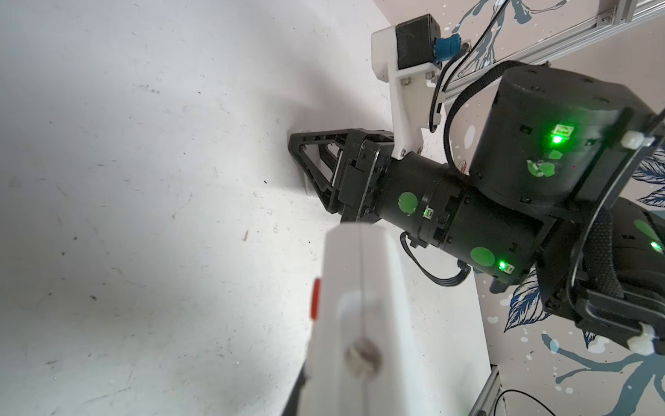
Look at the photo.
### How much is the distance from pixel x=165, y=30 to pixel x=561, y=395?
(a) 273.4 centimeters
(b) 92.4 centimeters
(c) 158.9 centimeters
(b)

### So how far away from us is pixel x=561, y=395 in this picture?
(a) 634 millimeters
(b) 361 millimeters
(a)

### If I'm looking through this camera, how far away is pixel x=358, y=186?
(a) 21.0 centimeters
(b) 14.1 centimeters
(a)

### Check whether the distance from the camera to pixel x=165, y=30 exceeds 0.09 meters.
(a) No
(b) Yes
(b)

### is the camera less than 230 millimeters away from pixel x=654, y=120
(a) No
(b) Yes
(b)

